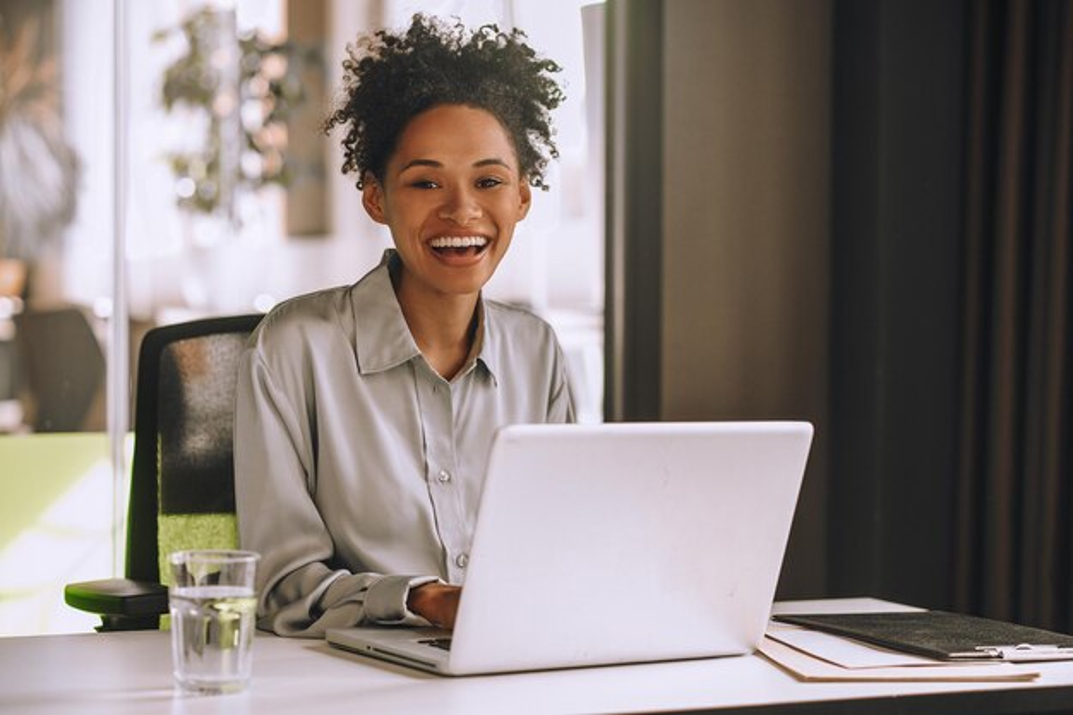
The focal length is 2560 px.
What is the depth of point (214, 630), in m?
2.024
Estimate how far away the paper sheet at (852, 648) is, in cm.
221.5
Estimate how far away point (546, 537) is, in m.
2.084
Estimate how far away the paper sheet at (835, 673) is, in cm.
211.0
